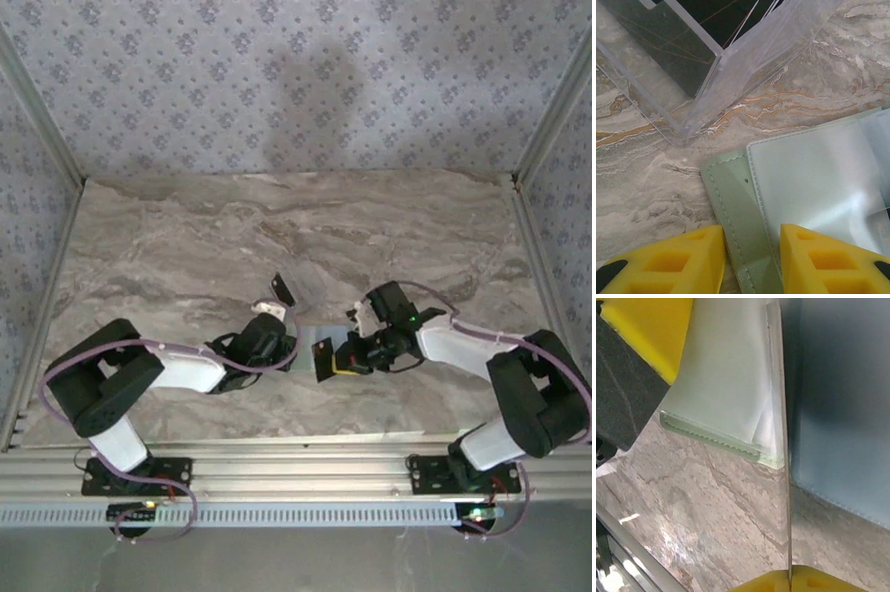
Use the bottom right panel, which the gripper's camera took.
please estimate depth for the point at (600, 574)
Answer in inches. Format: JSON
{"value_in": 16.4}

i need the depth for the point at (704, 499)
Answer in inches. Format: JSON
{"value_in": 7.5}

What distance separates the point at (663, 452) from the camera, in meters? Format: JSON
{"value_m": 0.211}

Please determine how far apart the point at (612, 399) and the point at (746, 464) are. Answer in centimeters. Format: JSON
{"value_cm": 5.8}

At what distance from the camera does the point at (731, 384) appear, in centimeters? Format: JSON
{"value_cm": 14.2}

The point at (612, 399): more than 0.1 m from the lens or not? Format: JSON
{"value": true}

